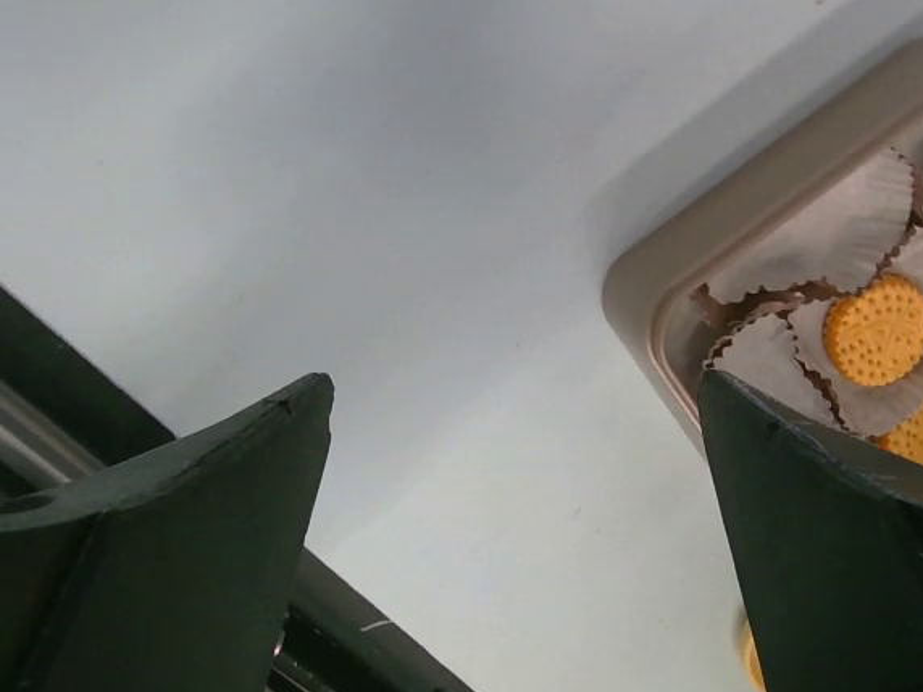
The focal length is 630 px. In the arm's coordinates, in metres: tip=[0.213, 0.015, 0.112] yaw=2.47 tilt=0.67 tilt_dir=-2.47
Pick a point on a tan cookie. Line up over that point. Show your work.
Tan cookie: pixel (880, 328)
Where the gripper would land: (470, 296)
Offset right in the image ≈ 0.174 m
Offset up in the image ≈ -0.018 m
Image right, in the arm's axes = (cos(yaw), sin(yaw)) = (cos(2.47), sin(2.47)) = (-0.783, 0.622)
Image up, in the arm's axes = (-sin(yaw), cos(yaw)) = (-0.622, -0.783)
Move = offset right · image right + offset up · image up = 0.174 · (-0.783, 0.622) + (-0.018) · (-0.622, -0.783) = (-0.125, 0.122) m
Target = tip + move = (0.213, 0.015) + (-0.125, 0.122) = (0.088, 0.137) m
Length of the move = √((-0.125)² + 0.122²) = 0.175 m
Lined up before moving (within 0.02 m)? 0.175 ≥ 0.02, so no
